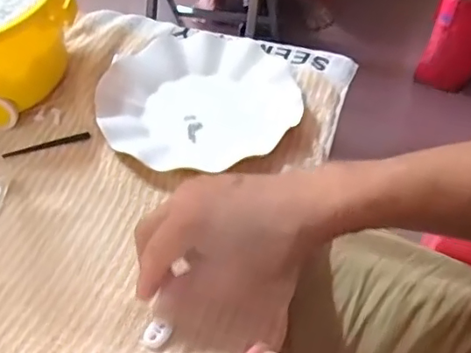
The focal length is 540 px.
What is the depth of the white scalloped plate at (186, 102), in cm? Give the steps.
Endpoints: (94, 102), (303, 102)
True size ≈ 19.9 cm
Apparent size = 303 - 94 = 209 px
Depth = focal length · true size / apparent size = 540 · 19.9 / 209 = 51.4 cm
